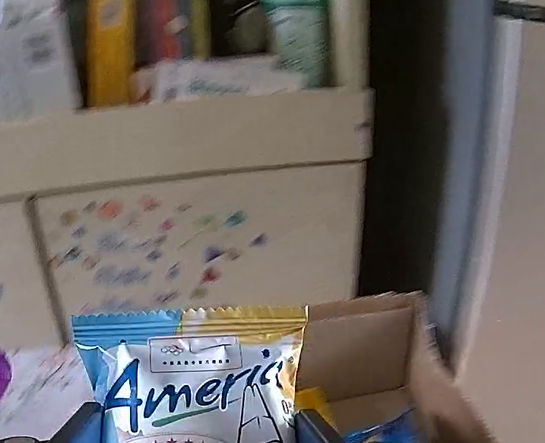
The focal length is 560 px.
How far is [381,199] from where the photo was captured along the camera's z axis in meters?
0.583

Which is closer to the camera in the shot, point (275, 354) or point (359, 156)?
point (275, 354)

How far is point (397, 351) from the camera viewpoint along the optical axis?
38.5cm

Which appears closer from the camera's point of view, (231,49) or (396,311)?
(396,311)

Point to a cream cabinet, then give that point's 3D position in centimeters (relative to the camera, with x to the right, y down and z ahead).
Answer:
[64, 240], at (-16.5, 1.3, 43.0)

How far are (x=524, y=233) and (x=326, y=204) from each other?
0.531 ft

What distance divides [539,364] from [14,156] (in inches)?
18.66

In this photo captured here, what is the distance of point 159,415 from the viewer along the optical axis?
130mm

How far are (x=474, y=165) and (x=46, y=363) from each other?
0.397 metres

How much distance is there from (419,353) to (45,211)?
0.300 m

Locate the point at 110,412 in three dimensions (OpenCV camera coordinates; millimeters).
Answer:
(-40, 47, 130)

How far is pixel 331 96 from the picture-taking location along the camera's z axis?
0.426 metres

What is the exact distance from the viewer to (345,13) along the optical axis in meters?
0.415

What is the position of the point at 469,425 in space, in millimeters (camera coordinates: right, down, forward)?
(120, 117, 307)

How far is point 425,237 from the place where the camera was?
1.737ft

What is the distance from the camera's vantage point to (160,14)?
17.36 inches

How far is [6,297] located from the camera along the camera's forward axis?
44.0 cm

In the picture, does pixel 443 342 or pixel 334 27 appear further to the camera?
pixel 443 342
